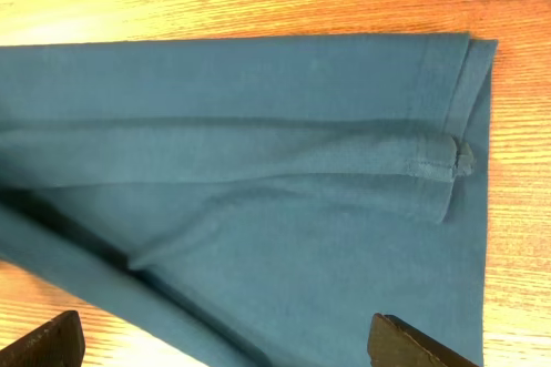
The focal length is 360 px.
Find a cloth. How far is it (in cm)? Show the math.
Pixel: (231, 183)
Edges: (189, 41), (189, 354)
Size in the image = 354 - 41 = 313 px
Physical size ≈ 26.2 cm
Distance from the camera = focal length × physical size / size in the image = 360 × 26.2 / 313 = 30.1 cm
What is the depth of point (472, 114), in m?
0.24
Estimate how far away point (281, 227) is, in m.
0.28
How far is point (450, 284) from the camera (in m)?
0.26
